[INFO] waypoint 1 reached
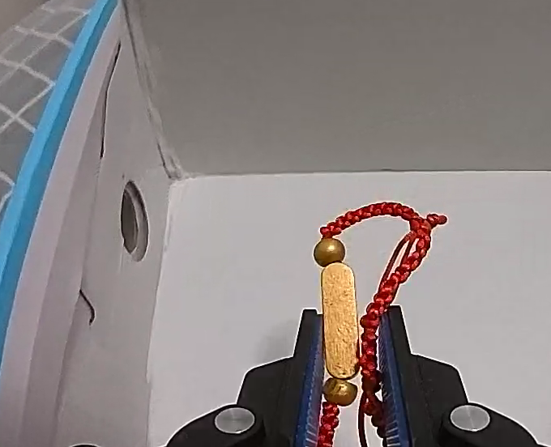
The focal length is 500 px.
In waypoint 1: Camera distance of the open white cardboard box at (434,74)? 21.3 centimeters
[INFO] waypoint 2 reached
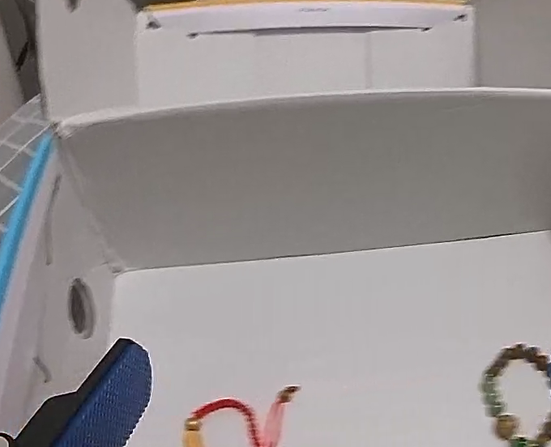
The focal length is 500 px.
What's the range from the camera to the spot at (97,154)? 26.0 centimeters
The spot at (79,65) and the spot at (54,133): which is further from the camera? the spot at (79,65)
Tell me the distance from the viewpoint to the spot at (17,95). 86.6 centimeters
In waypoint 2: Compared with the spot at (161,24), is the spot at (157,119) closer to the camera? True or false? true
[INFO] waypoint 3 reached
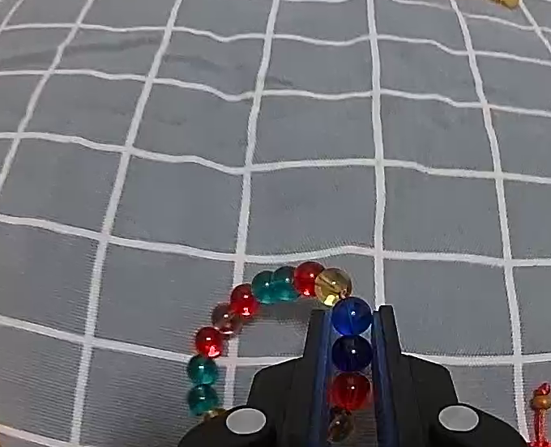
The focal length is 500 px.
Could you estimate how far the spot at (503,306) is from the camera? 15.9 centimeters
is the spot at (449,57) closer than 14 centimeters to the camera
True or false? false
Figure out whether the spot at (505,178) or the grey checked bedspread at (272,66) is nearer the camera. the spot at (505,178)
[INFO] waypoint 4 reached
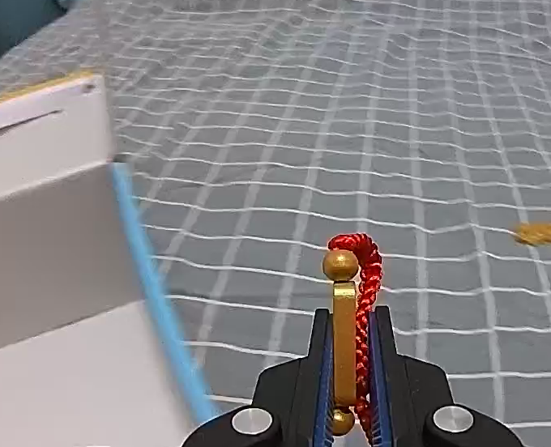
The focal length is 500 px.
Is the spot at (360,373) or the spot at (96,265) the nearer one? the spot at (360,373)
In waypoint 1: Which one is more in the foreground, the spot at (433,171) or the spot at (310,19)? the spot at (310,19)
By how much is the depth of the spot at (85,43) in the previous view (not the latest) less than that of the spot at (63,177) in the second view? 3.9 centimeters
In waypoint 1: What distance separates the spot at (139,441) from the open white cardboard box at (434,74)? 20.4 centimeters
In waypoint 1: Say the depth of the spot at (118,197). 18.9 centimeters
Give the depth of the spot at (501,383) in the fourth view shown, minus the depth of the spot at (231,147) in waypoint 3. 9.3 centimeters
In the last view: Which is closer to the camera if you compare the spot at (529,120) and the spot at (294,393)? the spot at (294,393)
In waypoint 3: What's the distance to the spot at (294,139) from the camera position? 19.3 centimeters
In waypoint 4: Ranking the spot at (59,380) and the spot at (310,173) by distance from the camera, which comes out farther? the spot at (310,173)
